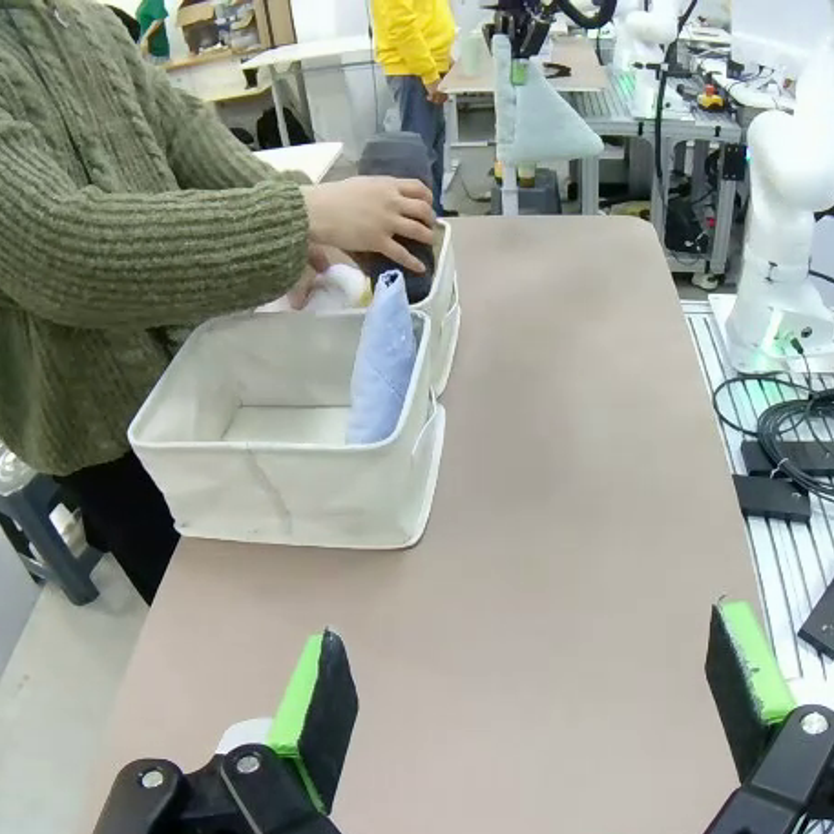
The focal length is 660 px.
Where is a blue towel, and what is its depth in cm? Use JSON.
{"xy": [385, 354], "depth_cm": 64.4}
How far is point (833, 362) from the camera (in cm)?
100.5
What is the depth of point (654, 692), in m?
0.516
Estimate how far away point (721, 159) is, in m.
2.356
